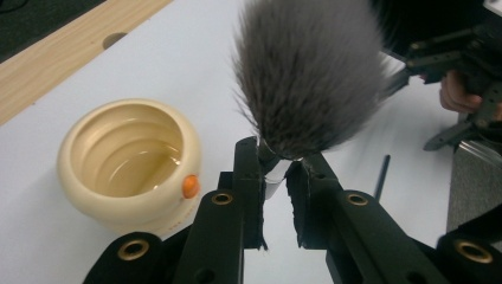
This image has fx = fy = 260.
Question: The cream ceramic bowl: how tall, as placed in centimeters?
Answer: 10.0 cm

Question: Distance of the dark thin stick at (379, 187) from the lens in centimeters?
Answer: 32.6 cm

